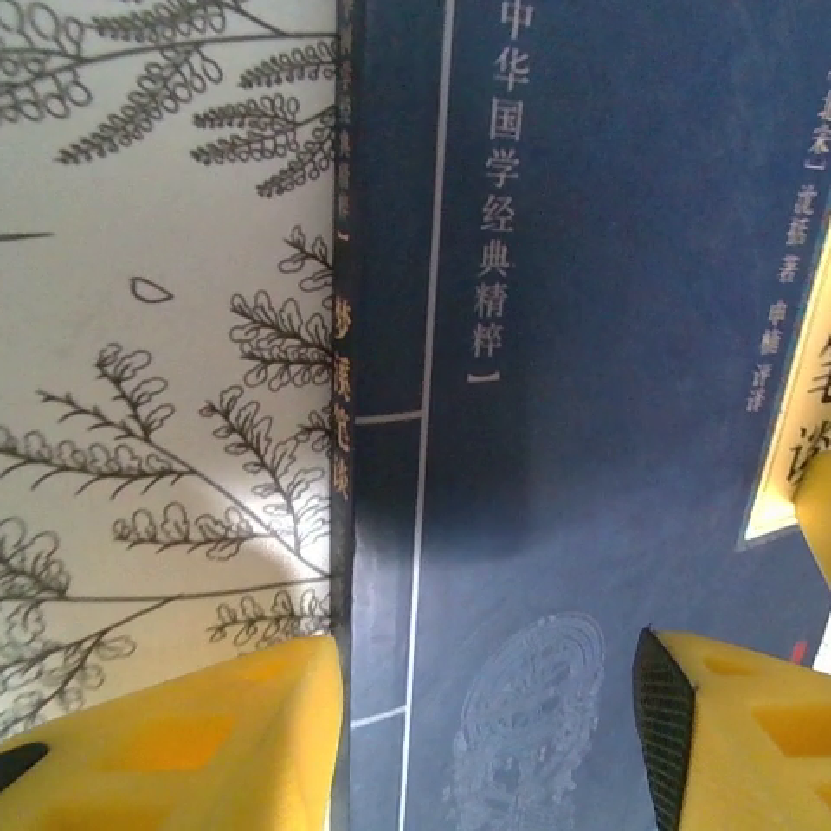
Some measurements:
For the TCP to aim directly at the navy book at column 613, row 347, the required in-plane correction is 2 cm right and 4 cm up.
